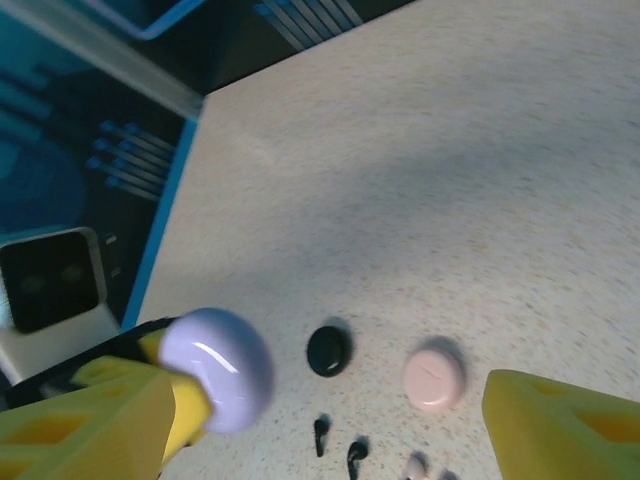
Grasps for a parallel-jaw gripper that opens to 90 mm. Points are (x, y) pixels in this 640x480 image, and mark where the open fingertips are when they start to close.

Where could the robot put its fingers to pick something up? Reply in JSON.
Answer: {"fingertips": [[434, 425], [438, 335]]}

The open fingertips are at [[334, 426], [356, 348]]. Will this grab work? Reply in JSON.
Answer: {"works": false, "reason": "slips"}

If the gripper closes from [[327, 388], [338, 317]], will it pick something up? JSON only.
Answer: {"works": true}

